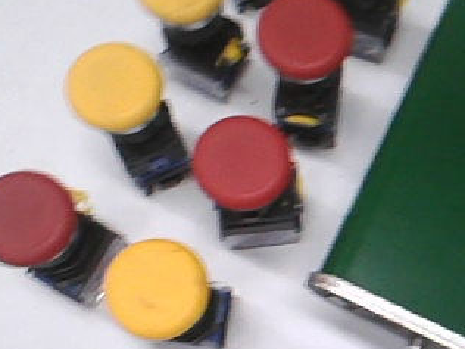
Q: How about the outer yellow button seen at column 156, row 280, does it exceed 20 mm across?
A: yes
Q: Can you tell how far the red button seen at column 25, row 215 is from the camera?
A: around 267 mm
